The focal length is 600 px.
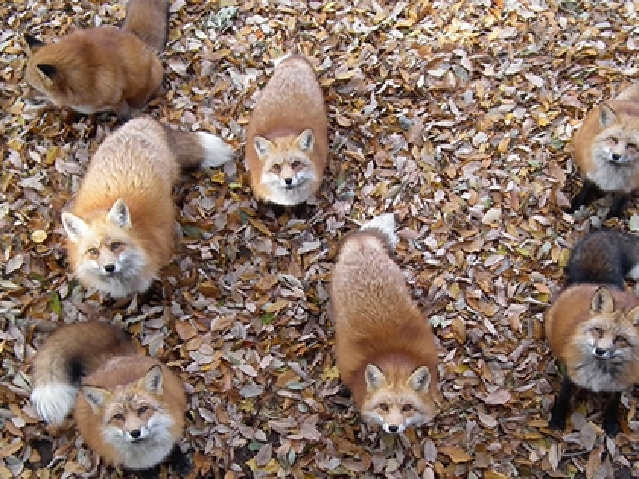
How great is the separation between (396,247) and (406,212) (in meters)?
0.36

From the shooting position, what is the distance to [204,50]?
605 cm

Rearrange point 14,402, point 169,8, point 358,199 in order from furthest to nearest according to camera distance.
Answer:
1. point 169,8
2. point 358,199
3. point 14,402

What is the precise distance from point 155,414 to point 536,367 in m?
2.73

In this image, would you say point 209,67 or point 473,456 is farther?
point 209,67

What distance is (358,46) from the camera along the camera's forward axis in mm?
6054

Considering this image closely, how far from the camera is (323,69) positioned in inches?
234

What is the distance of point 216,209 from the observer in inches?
207

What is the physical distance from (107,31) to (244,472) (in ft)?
12.9

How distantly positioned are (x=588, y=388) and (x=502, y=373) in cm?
70

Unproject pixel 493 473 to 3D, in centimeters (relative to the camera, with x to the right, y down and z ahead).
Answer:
(120, 162, 409)

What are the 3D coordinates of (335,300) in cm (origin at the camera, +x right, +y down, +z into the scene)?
(12, 44, 436)

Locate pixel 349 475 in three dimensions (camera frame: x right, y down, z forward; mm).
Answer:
(207, 1625, 4143)

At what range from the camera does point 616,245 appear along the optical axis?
445 centimetres

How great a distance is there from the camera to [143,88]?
5536 mm

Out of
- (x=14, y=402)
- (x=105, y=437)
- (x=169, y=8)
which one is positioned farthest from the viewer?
(x=169, y=8)

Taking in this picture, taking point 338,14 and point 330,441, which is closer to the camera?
point 330,441

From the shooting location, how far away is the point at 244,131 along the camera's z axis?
563 cm

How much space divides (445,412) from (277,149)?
7.74 feet

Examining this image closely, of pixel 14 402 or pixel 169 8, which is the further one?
pixel 169 8

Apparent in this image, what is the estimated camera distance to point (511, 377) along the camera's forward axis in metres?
4.44

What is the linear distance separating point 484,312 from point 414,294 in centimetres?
57

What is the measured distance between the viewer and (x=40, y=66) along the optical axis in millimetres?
4879
